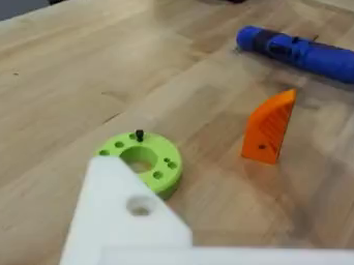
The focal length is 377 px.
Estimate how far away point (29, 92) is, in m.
0.481
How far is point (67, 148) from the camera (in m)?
0.407
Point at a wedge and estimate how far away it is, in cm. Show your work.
Position in the image: (268, 127)
Edge pixels: (249, 117), (285, 128)
Size in pixels = sqrt((285 - 249)^2 + (128 - 117)^2) = 38 px
Physical size ≈ 3.9 cm
Depth = focal length * physical size / size in pixels = 377 * 3.9 / 38 = 38.7 cm
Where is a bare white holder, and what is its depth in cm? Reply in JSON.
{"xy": [124, 226], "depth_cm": 10.2}
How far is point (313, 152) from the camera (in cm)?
43.5
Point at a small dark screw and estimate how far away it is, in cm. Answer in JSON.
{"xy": [138, 136], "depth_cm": 39.1}
